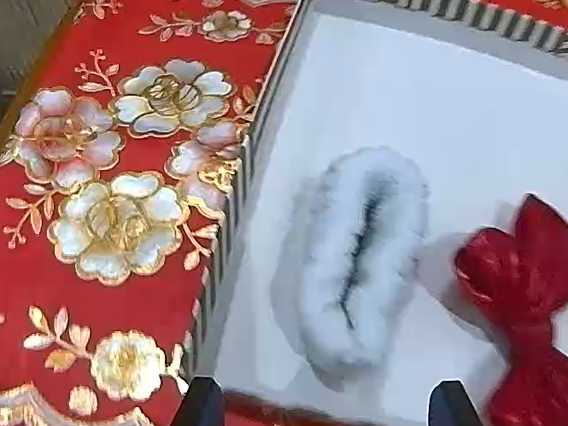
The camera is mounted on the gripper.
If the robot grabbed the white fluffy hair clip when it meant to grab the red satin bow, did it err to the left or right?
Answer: left
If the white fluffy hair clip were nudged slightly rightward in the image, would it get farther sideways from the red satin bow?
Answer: no
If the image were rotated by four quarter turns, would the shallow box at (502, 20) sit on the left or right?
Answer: right
